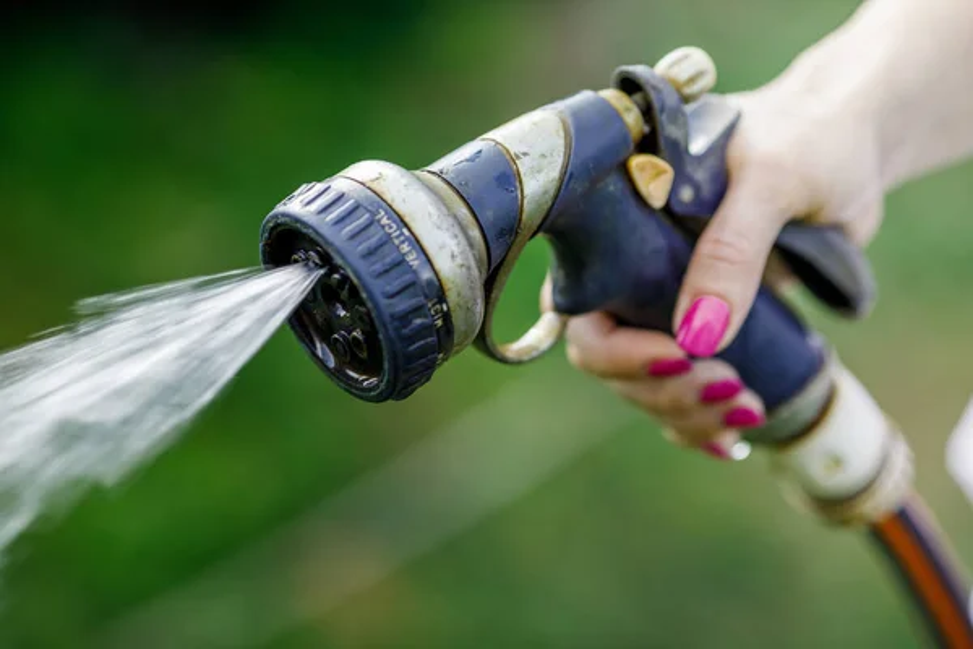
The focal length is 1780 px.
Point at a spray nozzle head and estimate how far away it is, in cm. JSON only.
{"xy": [360, 289], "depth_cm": 38.9}
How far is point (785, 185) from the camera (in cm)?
49.1
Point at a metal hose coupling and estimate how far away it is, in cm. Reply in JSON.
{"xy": [845, 456], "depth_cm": 54.3}
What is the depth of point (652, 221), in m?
0.471
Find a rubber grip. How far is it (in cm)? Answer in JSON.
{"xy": [652, 278], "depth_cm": 48.3}
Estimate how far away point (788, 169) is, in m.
0.493
